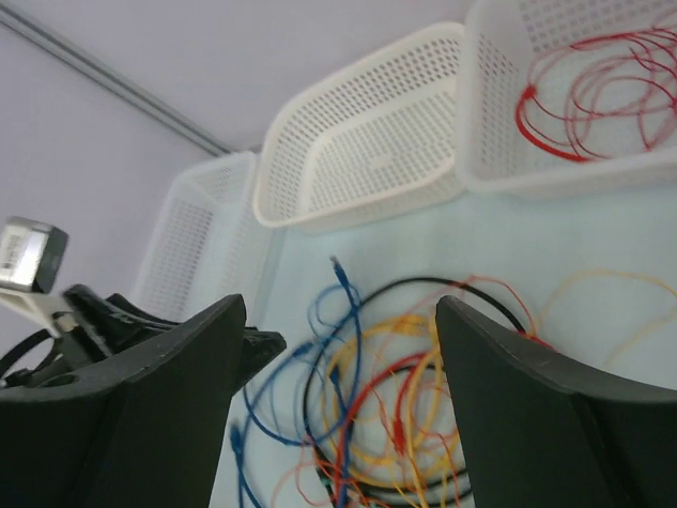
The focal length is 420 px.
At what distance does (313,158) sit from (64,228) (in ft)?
1.44

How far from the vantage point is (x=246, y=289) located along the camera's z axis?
0.66 m

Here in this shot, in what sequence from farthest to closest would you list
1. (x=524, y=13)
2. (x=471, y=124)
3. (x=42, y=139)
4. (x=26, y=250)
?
(x=42, y=139)
(x=524, y=13)
(x=471, y=124)
(x=26, y=250)

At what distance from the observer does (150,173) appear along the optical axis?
82.5 centimetres

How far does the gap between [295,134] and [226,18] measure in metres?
0.20

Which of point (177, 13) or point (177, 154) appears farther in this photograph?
point (177, 154)

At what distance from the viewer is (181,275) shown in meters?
0.81

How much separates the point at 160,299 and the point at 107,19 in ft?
1.52

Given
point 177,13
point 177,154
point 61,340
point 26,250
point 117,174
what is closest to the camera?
point 61,340

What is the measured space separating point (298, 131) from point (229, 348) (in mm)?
621

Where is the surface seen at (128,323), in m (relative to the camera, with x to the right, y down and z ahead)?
(-0.113, 0.038, 0.225)

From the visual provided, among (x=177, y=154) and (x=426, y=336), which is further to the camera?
(x=177, y=154)

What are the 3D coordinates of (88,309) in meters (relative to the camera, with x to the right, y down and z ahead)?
(-0.132, 0.029, 0.219)

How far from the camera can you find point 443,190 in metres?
0.48

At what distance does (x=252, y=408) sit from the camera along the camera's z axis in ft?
1.98

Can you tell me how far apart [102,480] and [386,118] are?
0.64 m

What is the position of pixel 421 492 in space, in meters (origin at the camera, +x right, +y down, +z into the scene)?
(0.081, 0.230, 0.398)

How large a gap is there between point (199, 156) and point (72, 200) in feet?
0.90

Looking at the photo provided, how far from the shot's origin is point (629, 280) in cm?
36.6

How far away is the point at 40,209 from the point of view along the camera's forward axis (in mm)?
683

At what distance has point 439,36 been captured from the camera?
1.736 ft

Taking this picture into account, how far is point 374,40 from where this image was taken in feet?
1.88

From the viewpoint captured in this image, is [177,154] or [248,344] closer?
[248,344]
